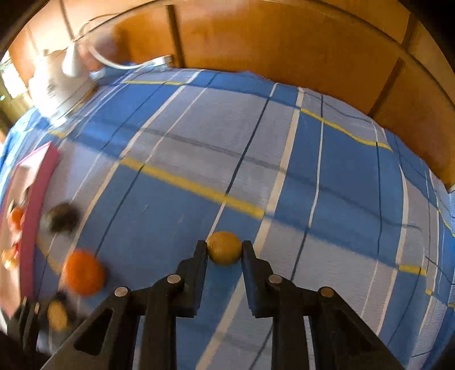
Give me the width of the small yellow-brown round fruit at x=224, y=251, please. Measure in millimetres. Approx. 23 mm
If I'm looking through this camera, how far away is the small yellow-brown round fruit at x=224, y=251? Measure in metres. Approx. 0.107 m
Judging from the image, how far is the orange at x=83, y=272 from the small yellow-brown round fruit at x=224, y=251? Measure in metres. Approx. 0.118 m
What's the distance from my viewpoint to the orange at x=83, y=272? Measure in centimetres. Approx. 9.9 cm
